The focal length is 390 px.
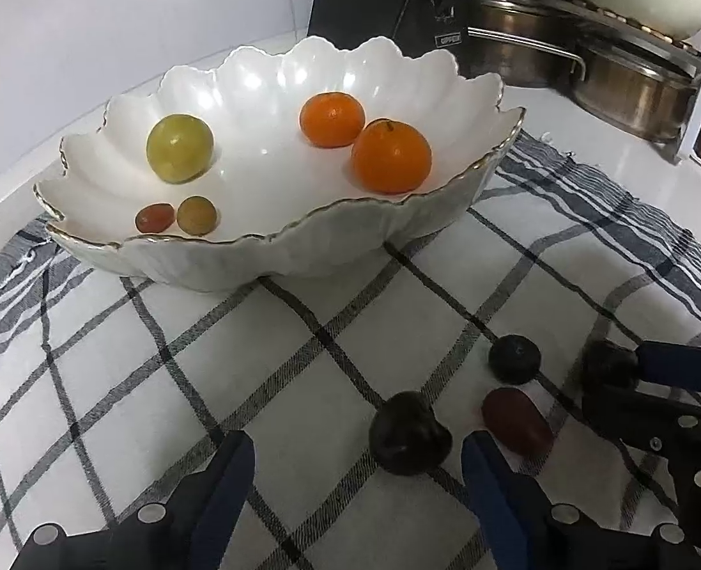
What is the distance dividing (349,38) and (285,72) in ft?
0.234

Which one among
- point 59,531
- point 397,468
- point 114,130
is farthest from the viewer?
point 114,130

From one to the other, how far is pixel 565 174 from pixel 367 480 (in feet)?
0.844

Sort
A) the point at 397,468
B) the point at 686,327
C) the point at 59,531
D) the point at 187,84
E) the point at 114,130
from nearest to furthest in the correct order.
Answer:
the point at 59,531 → the point at 397,468 → the point at 686,327 → the point at 114,130 → the point at 187,84

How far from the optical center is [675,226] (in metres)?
0.214

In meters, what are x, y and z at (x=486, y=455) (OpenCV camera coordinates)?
(0.037, 0.045, 0.094)

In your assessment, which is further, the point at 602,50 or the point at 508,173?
the point at 602,50

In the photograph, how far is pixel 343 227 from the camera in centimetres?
12.7

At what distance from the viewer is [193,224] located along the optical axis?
204 mm

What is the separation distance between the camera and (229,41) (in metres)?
0.341

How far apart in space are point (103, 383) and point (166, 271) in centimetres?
7.6

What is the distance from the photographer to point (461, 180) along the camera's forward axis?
137 mm

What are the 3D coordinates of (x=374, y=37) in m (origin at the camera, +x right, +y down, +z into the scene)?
(0.019, -0.221, 0.298)

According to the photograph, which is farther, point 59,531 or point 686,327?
point 686,327

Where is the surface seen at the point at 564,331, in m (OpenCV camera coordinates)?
(0.102, 0.019, 0.167)

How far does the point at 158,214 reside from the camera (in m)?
0.208

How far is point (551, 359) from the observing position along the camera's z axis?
15.7cm

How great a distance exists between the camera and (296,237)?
0.406ft

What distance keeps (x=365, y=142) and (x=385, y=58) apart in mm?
130

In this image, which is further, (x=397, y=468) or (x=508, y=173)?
(x=508, y=173)

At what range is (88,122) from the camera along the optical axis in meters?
0.276

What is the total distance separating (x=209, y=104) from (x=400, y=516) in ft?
1.047

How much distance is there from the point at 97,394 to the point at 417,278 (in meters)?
0.168
